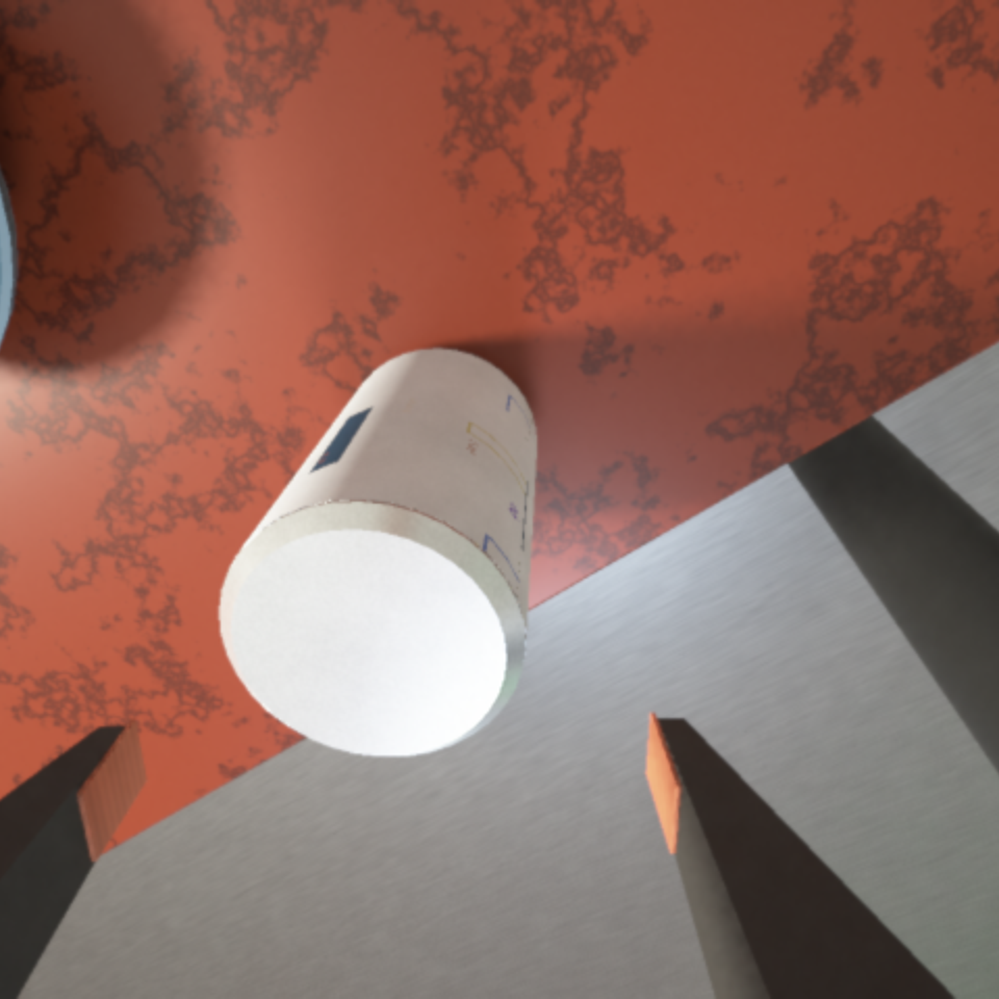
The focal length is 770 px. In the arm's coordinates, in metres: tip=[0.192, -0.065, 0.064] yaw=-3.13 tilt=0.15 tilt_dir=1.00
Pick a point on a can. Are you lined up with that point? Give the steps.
Can: at (396, 565)
Spot straight below the gripper: (441, 567)
Gap right in the image ≈ -0.009 m
Gap up in the image ≈ 0.000 m
Image right, in the arm's axes = (cos(yaw), sin(yaw)) = (cos(-3.13), sin(-3.13)) = (-1.000, -0.012)
Image up, in the arm's axes = (-sin(yaw), cos(yaw)) = (0.012, -1.000)
Move = gap right * image right + gap up * image up = -0.009 * (-1.000, -0.012) + 0.000 * (0.012, -1.000) = (0.009, 0.000) m
Goal = tip + move = (0.192, -0.065) + (0.009, 0.000) = (0.201, -0.065) m
Length of the move = sqrt(0.009^2 + 0.000^2) = 0.009 m
Lined up (within 0.02 m)? 0.009 < 0.02, so yes
